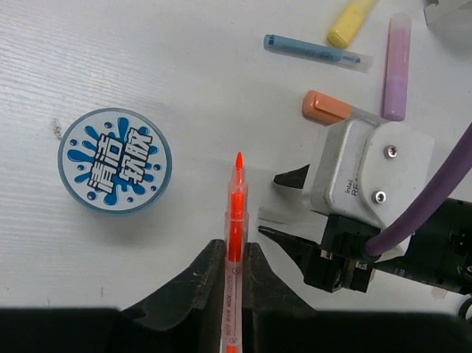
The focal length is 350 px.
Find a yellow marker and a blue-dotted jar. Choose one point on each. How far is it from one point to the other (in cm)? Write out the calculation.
Yellow marker: pixel (345, 27), depth ≈ 33.1 cm
Blue-dotted jar: pixel (113, 156), depth ≈ 20.2 cm
Offset in the image plane ≈ 22.4 cm
Depth offset = 33.1 - 20.2 = 12.9 cm
Distance = sqrt(offset in the image plane^2 + depth offset^2) = sqrt(22.4^2 + 12.9^2) = 25.8 cm
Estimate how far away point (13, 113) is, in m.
0.241
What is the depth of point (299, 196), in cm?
32.7
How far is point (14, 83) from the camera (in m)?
0.241
